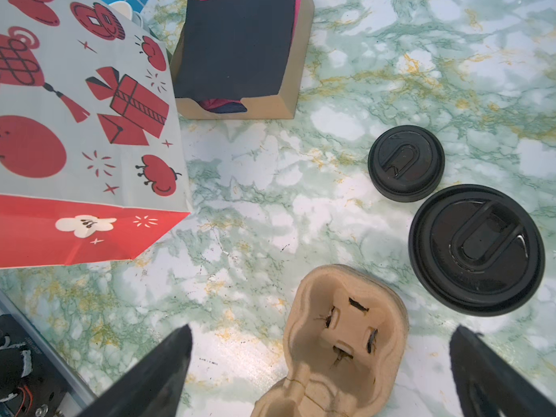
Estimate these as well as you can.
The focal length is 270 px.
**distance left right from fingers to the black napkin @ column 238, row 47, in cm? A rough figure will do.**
12 cm left

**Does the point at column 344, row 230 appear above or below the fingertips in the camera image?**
Above

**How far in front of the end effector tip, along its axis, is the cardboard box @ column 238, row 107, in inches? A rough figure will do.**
14 in

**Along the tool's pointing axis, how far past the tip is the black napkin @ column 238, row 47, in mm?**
390 mm

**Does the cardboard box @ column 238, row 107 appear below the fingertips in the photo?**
No

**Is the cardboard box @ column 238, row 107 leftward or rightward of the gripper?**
Left

